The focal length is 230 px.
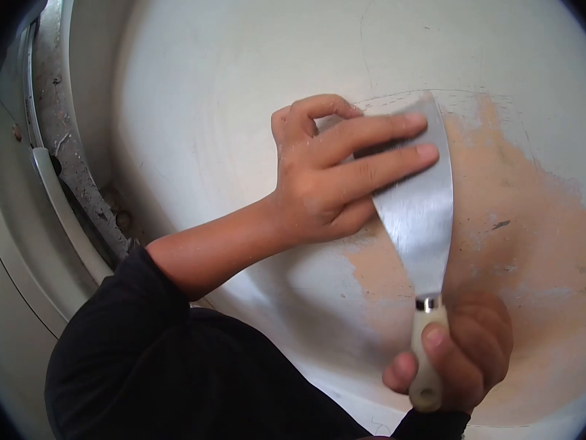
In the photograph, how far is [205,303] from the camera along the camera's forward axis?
1193 mm

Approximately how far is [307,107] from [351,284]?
235 mm

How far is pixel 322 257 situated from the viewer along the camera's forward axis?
0.963ft

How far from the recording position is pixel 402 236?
0.128m

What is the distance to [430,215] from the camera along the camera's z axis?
0.116m

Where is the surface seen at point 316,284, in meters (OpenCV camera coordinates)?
(0.037, 0.100, 0.343)

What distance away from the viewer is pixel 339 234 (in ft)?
0.543

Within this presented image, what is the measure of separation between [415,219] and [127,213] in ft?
4.826

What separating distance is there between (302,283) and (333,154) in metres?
0.278

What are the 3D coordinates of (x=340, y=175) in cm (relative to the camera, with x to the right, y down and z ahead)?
(2.9, -2.7, 13.3)

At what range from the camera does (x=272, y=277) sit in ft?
1.389

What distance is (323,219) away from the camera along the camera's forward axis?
0.158m

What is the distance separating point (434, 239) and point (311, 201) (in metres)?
0.080

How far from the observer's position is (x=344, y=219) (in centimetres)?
16.0

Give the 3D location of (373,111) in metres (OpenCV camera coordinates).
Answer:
(0.057, -0.079, 0.143)

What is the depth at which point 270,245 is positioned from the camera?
0.210 metres
